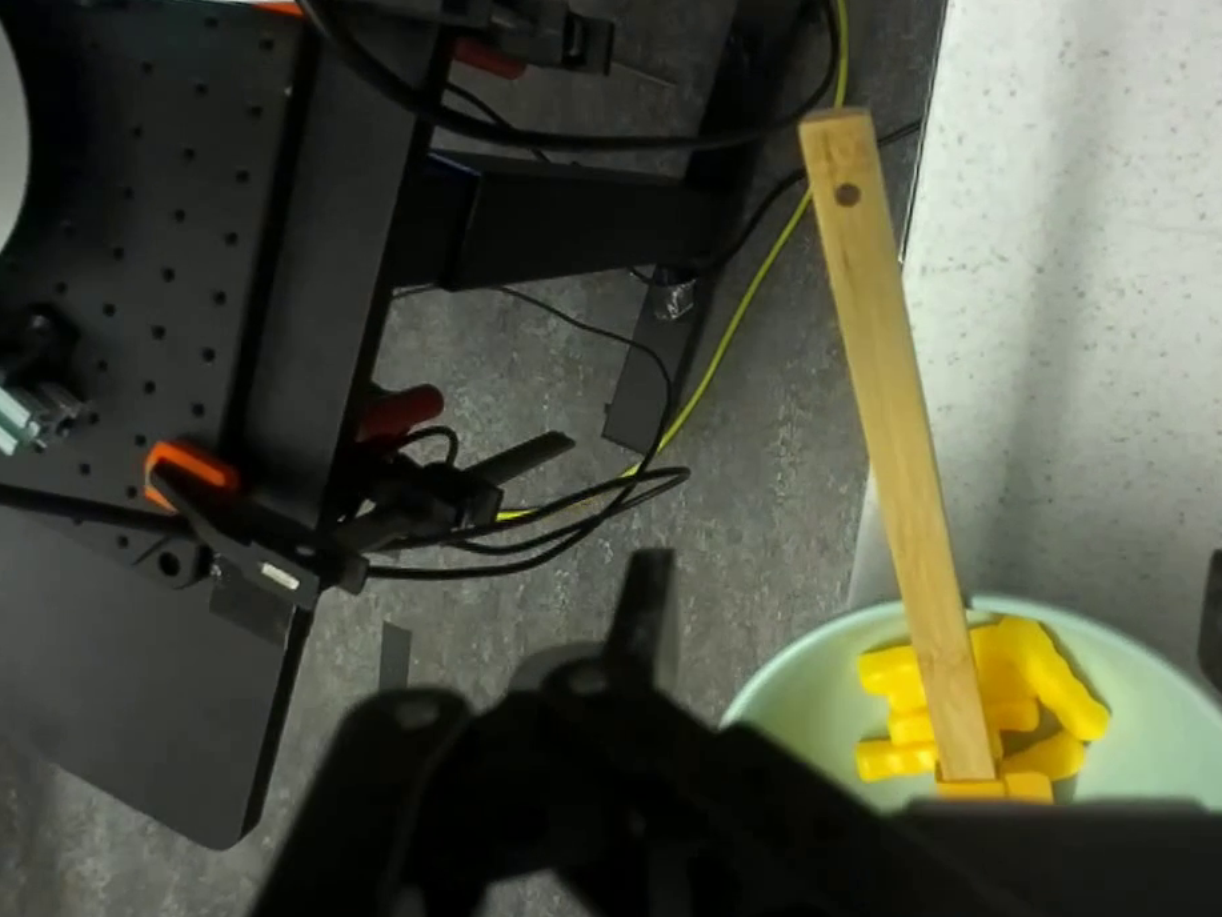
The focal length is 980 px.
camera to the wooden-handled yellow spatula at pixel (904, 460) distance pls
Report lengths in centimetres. 24
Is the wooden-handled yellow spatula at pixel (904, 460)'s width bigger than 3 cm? No.
